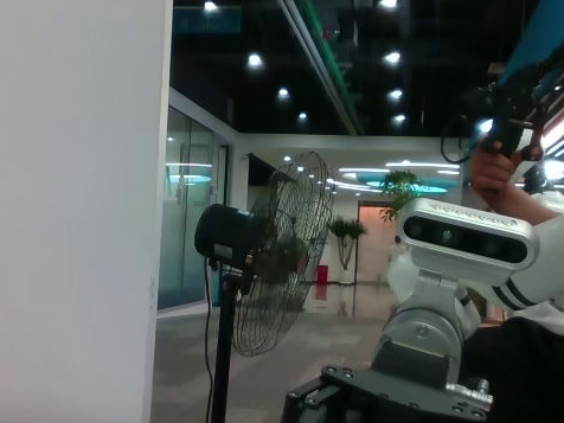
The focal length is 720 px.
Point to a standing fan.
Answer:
(266, 268)

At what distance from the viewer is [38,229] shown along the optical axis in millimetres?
954

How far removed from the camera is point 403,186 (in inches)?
319.79

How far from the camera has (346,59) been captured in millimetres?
7357

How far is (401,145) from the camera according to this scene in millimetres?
8166

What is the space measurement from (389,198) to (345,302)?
127.0 cm

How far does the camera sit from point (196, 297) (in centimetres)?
779.0

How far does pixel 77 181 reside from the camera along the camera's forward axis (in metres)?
0.948

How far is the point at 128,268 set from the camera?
3.067 ft

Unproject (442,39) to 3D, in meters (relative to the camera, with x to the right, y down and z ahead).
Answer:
(1.516, -1.626, 6.861)

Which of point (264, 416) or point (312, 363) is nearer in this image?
point (264, 416)

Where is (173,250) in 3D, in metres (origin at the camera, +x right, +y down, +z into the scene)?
(-1.101, 0.398, 7.328)

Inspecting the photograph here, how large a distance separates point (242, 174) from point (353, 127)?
1.404 m

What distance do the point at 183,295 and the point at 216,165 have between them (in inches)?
61.15

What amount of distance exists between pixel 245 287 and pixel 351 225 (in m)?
6.369

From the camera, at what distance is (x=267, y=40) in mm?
6843

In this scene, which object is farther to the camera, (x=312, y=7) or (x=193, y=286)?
(x=193, y=286)
